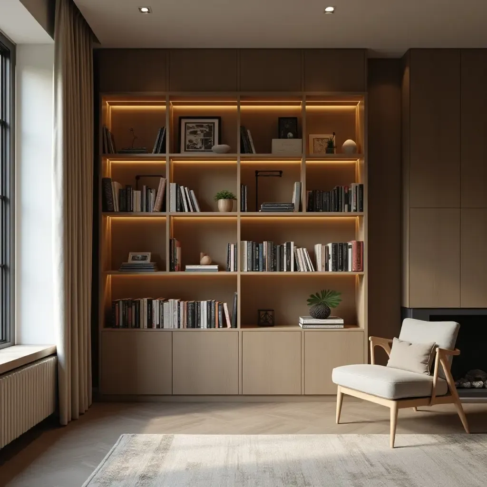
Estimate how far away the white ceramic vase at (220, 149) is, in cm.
505.5
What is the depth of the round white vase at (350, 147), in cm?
510.2
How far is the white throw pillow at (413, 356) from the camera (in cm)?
414.1
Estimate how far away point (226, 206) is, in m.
5.078
